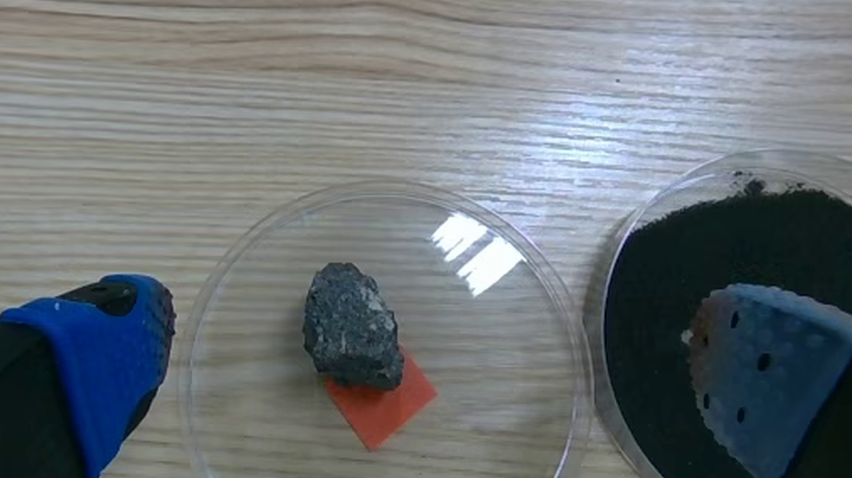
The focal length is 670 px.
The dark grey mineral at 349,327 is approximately 1.9 cm in width.
